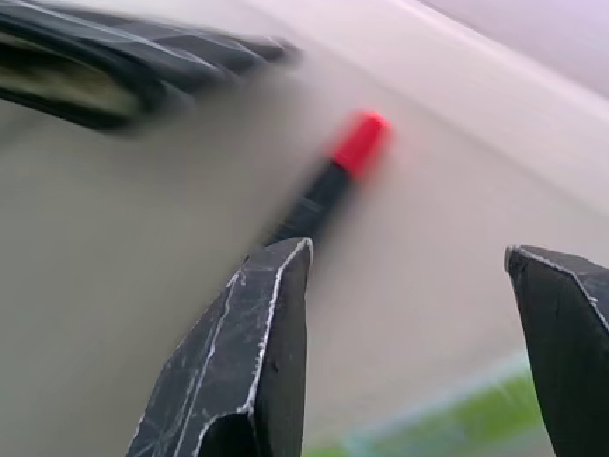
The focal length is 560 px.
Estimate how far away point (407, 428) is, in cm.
17.0
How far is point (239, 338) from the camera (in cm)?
6.6
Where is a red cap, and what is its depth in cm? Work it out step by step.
Location: (354, 154)
Endpoints: (348, 134), (376, 153)
Size in the image = √((376 − 348)² + (153 − 134)²) = 34 px
True size ≈ 1.3 cm
Depth = focal length × true size ÷ size in the image = 560 × 1.3 ÷ 34 = 21.4 cm
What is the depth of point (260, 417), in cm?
6.0
